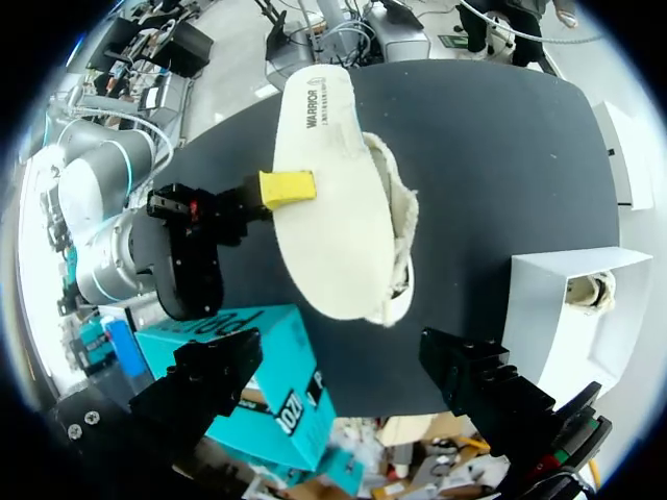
Distance between the insole near (324, 199) and the point at (265, 295) please
Measure in inches. Number only. Answer: 11.3
Who's closer to the camera, the point at (469, 197) or the insole near (324, 199)? Answer: insole near (324, 199)
Work out how far the point at (305, 371) is from the camera's viewpoint. Measure in inches. Number only. Answer: 13.3
Measure how far the point at (305, 371) and the point at (321, 356) are from each other. Measure in inches. Number only. Answer: 1.9
Work out whether the point at (217, 105) or the point at (422, 164) is the more distant one. Answer: point at (217, 105)
Say the depth of the point at (265, 295). Measure in inches. Number only. Answer: 15.2
